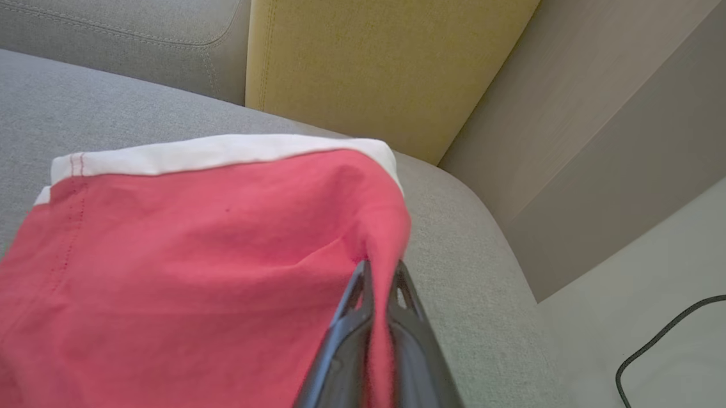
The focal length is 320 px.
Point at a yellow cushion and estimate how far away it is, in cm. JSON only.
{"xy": [377, 59], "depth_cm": 35.9}
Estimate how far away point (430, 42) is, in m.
0.350
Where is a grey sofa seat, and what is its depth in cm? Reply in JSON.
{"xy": [161, 35], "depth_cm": 37.4}
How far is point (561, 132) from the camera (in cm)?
33.2
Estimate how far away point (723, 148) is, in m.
0.339
